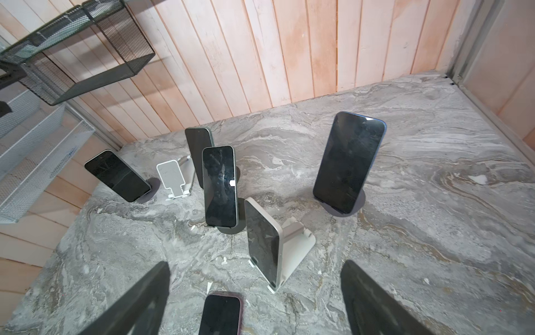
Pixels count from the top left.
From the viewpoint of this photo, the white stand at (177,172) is 49.3 centimeters away.
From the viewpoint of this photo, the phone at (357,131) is 27.4 centimeters away.
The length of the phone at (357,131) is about 14.5 centimeters.
